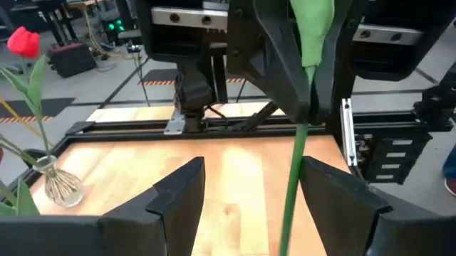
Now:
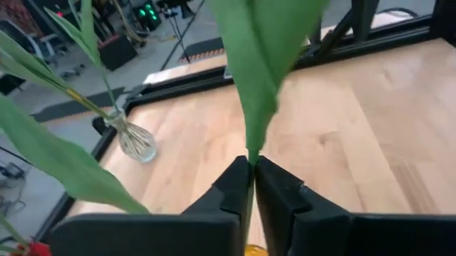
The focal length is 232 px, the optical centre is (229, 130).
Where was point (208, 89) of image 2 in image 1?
[148, 140]
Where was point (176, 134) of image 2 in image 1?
[106, 182]
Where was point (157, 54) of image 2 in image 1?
[118, 70]
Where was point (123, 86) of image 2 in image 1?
[74, 97]
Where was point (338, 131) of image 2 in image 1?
[241, 203]
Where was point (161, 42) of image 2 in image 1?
[125, 59]
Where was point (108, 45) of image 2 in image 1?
[66, 52]
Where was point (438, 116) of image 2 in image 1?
hidden
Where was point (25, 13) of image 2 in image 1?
out of view
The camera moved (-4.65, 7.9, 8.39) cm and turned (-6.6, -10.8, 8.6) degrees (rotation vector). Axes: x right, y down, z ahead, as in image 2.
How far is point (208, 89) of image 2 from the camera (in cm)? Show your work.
In image 1: (148, 140)
Lens distortion: small
Corrected for the turn = (148, 140) rotated by (6.6, 10.8, -8.6) degrees = (195, 122)
Shift in y = 122 - 89 = 33 px
Pixels from centre = 122 - 130 = -8 px
Depth = (focal length * move down - pixels from centre * move ahead) / shift = (232 * 7.9 - (-8) * 8.39) / 33 = (1832.8 - (-67.12)) / 33 = 1899.92 / 33 = 57.6 cm
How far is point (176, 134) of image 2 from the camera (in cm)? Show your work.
In image 1: (106, 182)
Lens distortion: small
Corrected for the turn = (106, 182) rotated by (6.6, 10.8, -8.6) degrees = (165, 165)
Shift in y = 165 - 134 = 31 px
Pixels from centre = 165 - 130 = 35 px
Depth = (focal length * move down - pixels from centre * move ahead) / shift = (232 * 7.9 - 35 * 8.39) / 31 = (1832.8 - 293.65) / 31 = 1539.15 / 31 = 49.7 cm
